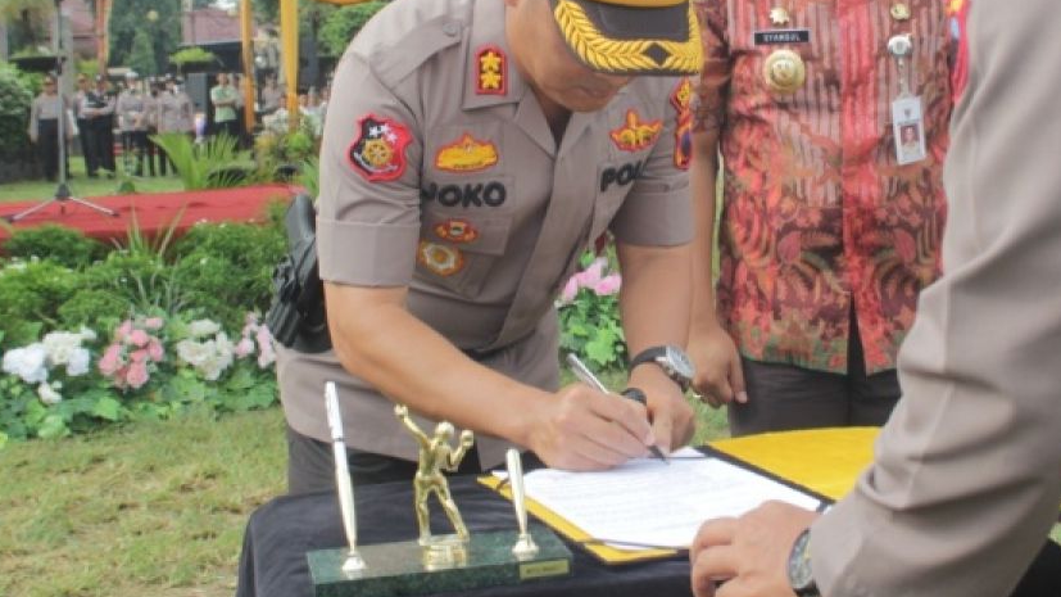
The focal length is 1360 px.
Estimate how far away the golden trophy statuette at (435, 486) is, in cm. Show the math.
Endpoints: (403, 407), (430, 570)
Real span ≈ 15.9 cm
Span in the image = √((430 - 403)² + (570 - 407)²) = 165 px
Distance from the camera = focal length × real span / span in the image = 1360 × 15.9 / 165 = 131.1 cm
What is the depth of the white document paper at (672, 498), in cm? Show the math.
Endpoints: (523, 477), (820, 504)
Real span ≈ 31.4 cm
Span in the image = √((820 - 523)² + (504 - 477)²) = 298 px
Distance from the camera = focal length × real span / span in the image = 1360 × 31.4 / 298 = 143.3 cm
